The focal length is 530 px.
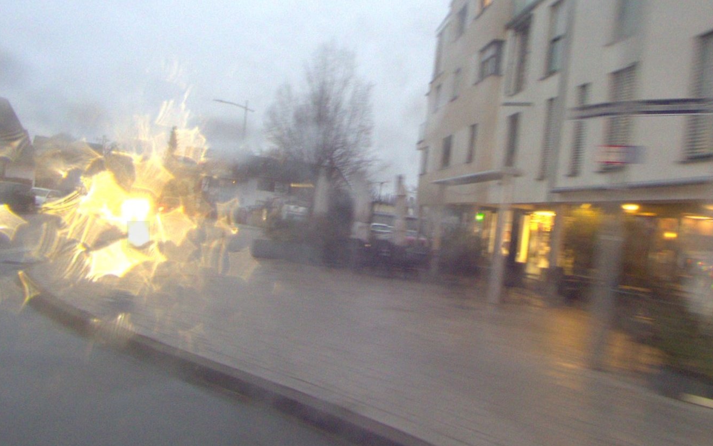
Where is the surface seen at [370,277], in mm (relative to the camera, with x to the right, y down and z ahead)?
(403, 1471, 14806)

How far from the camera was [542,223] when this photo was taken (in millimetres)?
20299

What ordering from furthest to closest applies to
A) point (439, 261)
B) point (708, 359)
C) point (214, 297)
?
point (439, 261)
point (214, 297)
point (708, 359)

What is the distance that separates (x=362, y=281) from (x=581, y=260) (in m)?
6.82

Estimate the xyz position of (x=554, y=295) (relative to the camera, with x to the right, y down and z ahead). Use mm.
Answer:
(5827, 2043, 15422)

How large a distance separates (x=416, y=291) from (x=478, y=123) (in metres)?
11.2

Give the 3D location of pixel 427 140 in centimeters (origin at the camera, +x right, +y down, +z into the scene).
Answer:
(403, -446, 2977)

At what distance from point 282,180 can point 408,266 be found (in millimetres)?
9128

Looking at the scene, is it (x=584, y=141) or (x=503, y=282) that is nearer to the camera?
(x=503, y=282)

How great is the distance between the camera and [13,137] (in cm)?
4858

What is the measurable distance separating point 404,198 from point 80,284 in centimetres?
1042

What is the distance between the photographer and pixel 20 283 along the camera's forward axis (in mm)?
8546

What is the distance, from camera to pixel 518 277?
1235 cm

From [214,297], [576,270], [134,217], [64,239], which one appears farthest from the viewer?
[134,217]

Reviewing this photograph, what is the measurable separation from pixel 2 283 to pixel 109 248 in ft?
28.6

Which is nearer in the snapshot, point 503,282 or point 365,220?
point 503,282

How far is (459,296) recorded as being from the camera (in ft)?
40.8

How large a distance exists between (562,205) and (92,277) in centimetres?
1233

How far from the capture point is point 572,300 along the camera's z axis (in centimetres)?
1509

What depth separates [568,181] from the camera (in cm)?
1473

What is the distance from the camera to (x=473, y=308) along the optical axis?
33.8 feet

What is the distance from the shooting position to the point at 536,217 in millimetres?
20825

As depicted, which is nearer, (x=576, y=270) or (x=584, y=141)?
(x=584, y=141)
